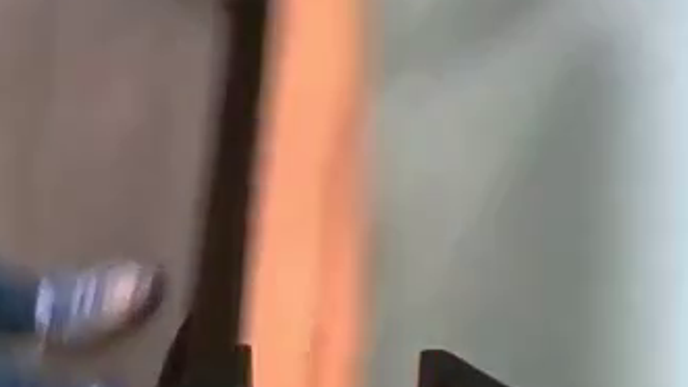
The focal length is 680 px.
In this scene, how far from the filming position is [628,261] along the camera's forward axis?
153 millimetres

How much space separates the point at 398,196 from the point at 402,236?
0.011m

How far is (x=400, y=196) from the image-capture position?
17.9cm

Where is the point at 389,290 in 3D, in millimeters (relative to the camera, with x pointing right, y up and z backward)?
(11, -25, -171)

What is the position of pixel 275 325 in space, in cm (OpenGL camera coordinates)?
(-1.9, -3.6, -17.9)

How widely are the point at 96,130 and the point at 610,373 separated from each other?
1229mm

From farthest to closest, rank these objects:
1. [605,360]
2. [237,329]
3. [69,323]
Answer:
[69,323] > [237,329] > [605,360]

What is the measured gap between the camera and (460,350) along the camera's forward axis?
6.28 inches

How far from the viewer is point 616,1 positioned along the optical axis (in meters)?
0.176

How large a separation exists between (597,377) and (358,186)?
0.249 feet

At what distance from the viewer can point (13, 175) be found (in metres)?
1.296

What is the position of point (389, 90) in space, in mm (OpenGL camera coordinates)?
(12, 28, -192)

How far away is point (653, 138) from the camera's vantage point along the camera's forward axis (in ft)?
0.525

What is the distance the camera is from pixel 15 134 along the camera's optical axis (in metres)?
1.334

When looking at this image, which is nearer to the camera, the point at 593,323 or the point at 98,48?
the point at 593,323

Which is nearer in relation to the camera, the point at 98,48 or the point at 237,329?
the point at 237,329

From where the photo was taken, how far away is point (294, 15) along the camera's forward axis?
0.214 meters

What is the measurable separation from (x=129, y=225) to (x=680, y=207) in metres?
1.080

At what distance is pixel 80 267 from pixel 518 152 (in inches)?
43.74

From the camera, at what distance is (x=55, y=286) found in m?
1.111

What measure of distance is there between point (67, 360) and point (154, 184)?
1.111ft

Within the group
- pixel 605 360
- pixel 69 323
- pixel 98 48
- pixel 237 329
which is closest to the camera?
pixel 605 360

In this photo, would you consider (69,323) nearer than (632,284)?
No
